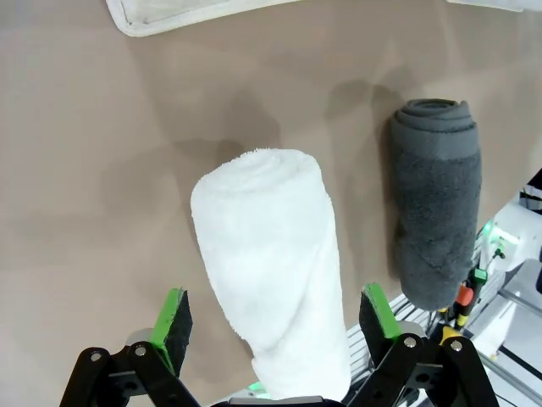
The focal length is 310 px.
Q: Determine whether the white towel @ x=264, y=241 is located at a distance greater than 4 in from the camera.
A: Yes
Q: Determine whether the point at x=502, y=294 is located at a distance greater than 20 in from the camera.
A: Yes
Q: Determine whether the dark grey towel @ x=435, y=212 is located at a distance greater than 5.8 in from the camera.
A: Yes
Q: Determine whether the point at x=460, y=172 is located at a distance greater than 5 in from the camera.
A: Yes
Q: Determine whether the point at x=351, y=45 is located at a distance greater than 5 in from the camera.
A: Yes
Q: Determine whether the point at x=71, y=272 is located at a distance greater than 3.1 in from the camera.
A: Yes
